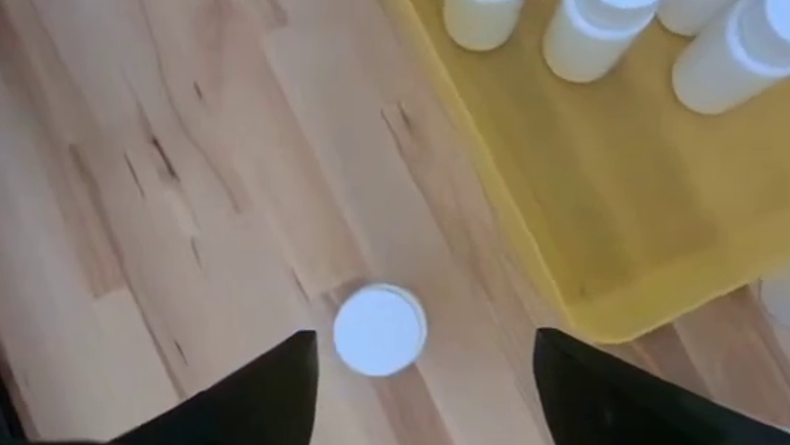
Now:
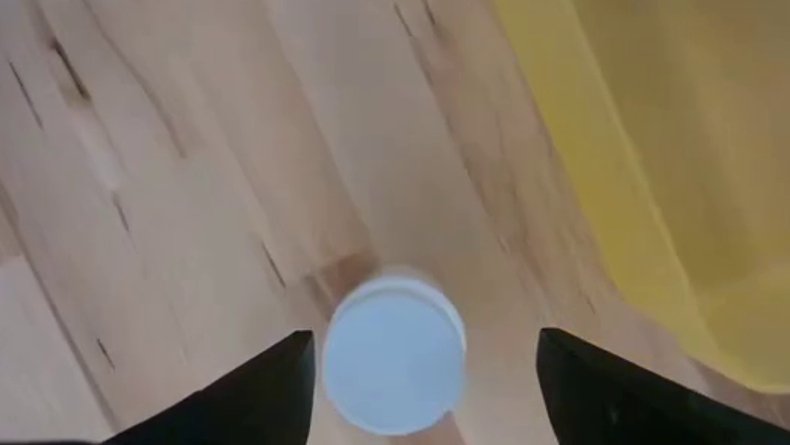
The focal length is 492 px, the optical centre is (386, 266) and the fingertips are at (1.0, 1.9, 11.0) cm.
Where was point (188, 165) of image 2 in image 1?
[242, 219]
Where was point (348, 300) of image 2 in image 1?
[349, 301]
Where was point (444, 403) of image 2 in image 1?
[409, 357]
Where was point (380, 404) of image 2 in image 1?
[367, 354]
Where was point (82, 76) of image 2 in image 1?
[172, 162]
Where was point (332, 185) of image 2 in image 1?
[341, 230]
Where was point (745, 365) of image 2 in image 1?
[614, 334]
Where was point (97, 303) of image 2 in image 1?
[177, 317]
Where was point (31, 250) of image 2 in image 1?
[132, 281]
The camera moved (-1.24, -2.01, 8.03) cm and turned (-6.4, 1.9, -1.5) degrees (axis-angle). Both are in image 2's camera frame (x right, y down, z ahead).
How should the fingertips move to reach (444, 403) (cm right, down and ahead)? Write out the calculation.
Match in image 1: (409, 357)
Lens distortion: small
Corrected for the turn = (409, 357) rotated by (6.4, -1.9, 1.5) degrees = (391, 301)
Disparity in y = 301 - 403 = -102 px
Pixels from centre = 301 - 266 = 35 px
Depth = (focal length · move down - pixels from centre · move ahead) / disparity = (492 · (-2.01) - 35 · 8.03) / (-102) = (-988.92 - 281.05) / (-102) = -1269.97 / (-102) = 12.5 cm
Right of the camera = (x - centre x) · depth / focal length = (444 - 386) · 12.5 / 492 = 1.5 cm
Down from the camera = (y - centre y) · depth / focal length = (403 - 266) · 12.5 / 492 = 3.5 cm
From the fingertips = (right, down, depth) - fingertips = (1.5, 3.5, 12.5) - (1.0, 1.9, 11.0) = (0.5, 1.6, 1.5) cm
Between the fingers? no
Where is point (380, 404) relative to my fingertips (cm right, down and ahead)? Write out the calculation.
Match in image 1: (367, 354)
Lens distortion: small
Corrected for the turn = (367, 354) rotated by (6.4, -1.9, 1.5) degrees = (349, 298)
Disparity in y = 298 - 404 = -106 px
Pixels from centre = 298 - 266 = 32 px
Depth = (focal length · move down - pixels from centre · move ahead) / disparity = (492 · (-2.01) - 32 · 8.03) / (-106) = (-988.92 - 256.96) / (-106) = -1245.88 / (-106) = 11.8 cm
Right of the camera = (x - centre x) · depth / focal length = (380 - 386) · 11.8 / 492 = -0.1 cm
Down from the camera = (y - centre y) · depth / focal length = (404 - 266) · 11.8 / 492 = 3.3 cm
From the fingertips = (right, down, depth) - fingertips = (-0.1, 3.3, 11.8) - (1.0, 1.9, 11.0) = (-1.1, 1.4, 0.8) cm
Between the fingers? maybe
